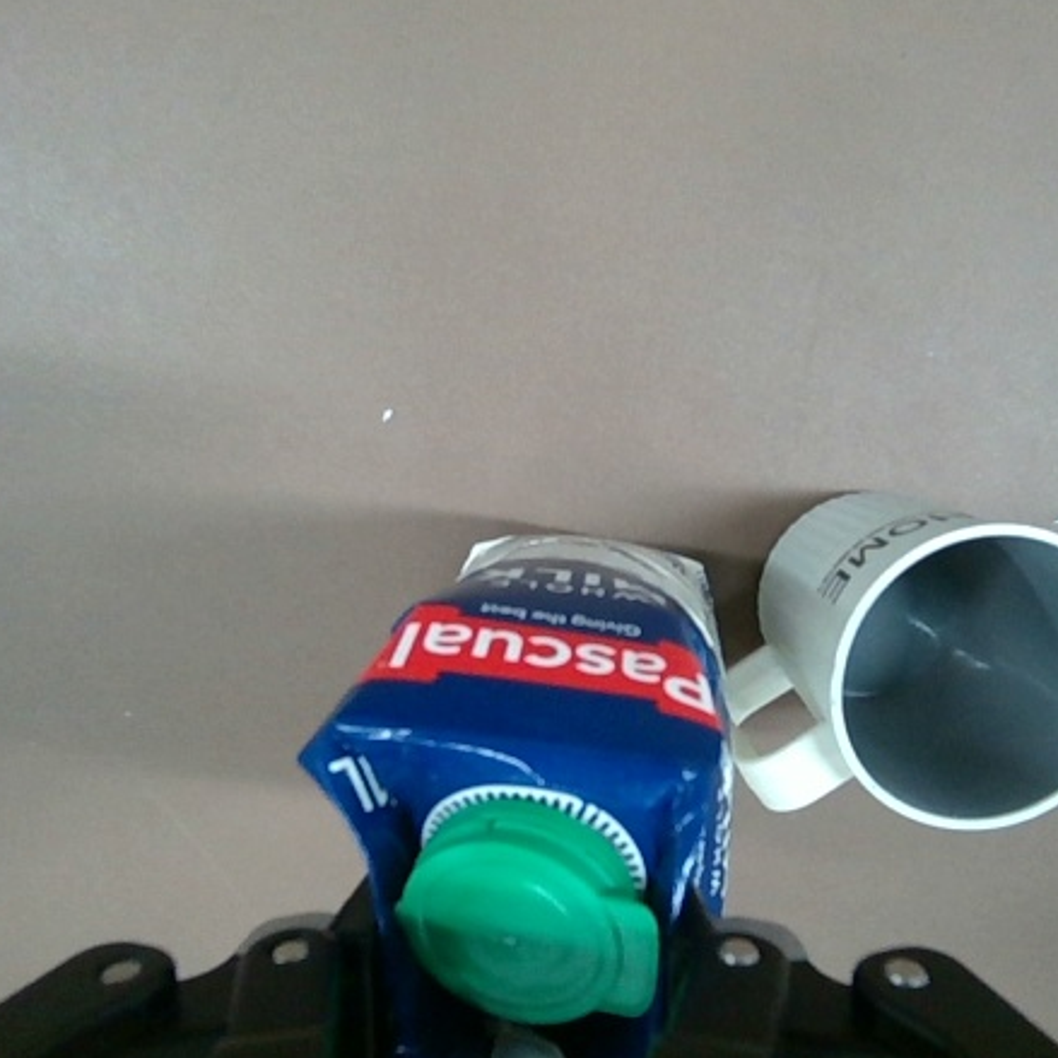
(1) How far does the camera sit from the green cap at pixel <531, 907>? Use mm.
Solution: 118 millimetres
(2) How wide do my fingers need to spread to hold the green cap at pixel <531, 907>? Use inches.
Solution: 1.3 inches
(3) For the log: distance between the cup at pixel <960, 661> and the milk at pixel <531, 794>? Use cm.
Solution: 22.9 centimetres
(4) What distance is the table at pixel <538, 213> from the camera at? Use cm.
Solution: 29.9 centimetres
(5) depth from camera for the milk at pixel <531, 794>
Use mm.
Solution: 123 millimetres
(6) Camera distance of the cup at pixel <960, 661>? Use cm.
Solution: 31.1 centimetres
